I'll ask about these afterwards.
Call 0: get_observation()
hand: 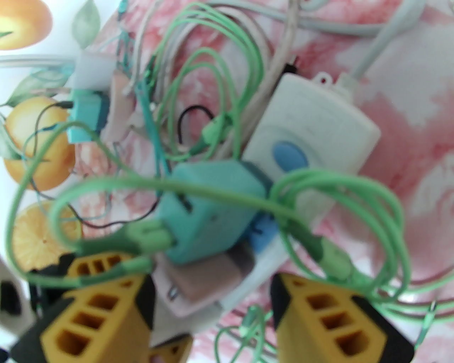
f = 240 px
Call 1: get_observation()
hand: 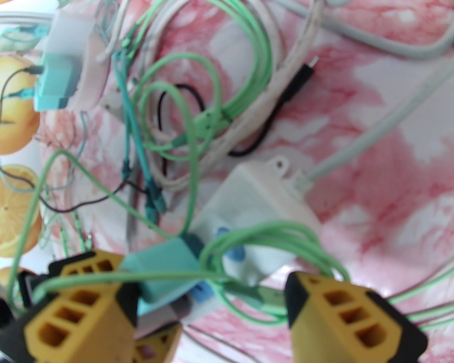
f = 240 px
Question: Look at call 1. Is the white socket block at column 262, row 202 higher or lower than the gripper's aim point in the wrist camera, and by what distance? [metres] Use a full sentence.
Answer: In the eye-in-hand camera, the up/down gap between the gripper's aim and the white socket block at column 262, row 202 is 0.03 m up.

